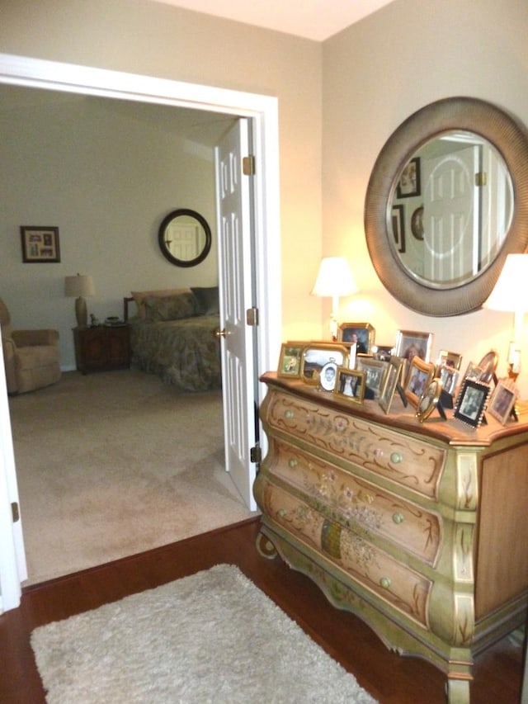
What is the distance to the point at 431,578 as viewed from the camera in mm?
1590

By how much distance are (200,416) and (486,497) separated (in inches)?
129

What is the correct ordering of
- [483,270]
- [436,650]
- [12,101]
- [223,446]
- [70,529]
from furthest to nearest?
[12,101] → [223,446] → [70,529] → [483,270] → [436,650]

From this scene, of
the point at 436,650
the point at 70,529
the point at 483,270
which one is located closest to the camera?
the point at 436,650

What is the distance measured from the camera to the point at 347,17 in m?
2.31

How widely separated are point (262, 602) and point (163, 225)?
5.91 meters

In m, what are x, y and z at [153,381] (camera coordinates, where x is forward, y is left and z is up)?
(5.96, 1.28, -0.34)

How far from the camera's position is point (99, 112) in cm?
644

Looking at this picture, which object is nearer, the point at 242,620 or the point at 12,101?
the point at 242,620

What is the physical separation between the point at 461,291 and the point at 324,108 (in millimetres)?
1277

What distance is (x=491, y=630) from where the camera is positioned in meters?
1.65

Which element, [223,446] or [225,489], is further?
[223,446]

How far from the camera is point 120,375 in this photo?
6336 millimetres

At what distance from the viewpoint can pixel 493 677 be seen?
1.70m

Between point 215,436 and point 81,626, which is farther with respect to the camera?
point 215,436

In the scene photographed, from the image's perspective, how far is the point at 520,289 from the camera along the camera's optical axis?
1549mm

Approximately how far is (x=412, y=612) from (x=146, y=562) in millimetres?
1268

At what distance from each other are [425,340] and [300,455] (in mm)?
687

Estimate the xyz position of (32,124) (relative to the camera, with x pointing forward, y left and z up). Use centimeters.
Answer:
(609, 274, 269)

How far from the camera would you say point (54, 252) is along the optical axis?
6.43 meters

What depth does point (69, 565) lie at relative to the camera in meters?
2.38

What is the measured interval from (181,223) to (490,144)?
5.92 metres

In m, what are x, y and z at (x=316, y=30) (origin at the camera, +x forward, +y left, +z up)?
(2.45, -0.25, 1.53)
